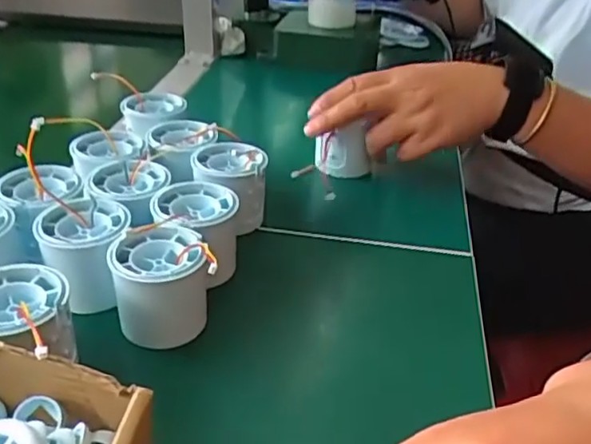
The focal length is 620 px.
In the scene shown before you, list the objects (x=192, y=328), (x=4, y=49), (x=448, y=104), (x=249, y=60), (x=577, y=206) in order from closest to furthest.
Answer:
(x=192, y=328)
(x=448, y=104)
(x=577, y=206)
(x=249, y=60)
(x=4, y=49)

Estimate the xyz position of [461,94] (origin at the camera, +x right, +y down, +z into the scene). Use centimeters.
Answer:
(13.1, -10.0, 48.7)

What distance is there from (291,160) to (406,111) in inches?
14.65

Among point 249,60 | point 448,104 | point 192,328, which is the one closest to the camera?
point 192,328

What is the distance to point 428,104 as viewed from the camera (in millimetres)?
482

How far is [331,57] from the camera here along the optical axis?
79.9cm

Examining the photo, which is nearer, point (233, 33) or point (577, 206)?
point (577, 206)

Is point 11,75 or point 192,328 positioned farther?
point 11,75

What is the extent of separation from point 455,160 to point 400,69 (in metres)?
0.089

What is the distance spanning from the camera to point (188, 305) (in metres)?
0.354

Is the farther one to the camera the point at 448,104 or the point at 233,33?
the point at 233,33

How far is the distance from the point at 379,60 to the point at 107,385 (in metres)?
0.739

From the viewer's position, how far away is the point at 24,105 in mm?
1069

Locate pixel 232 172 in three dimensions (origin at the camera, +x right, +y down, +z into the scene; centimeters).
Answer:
(-4.5, -3.5, 44.3)

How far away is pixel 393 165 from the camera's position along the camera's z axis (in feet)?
1.691

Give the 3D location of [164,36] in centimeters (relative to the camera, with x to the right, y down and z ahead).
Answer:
(-18.7, -26.6, 88.5)

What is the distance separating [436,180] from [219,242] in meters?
0.213

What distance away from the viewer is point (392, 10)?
0.869 m

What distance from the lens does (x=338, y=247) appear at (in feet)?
1.511

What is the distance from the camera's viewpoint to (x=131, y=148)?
0.471m

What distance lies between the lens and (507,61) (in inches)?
19.82

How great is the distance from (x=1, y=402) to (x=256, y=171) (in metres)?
0.232

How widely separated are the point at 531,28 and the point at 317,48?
245 millimetres
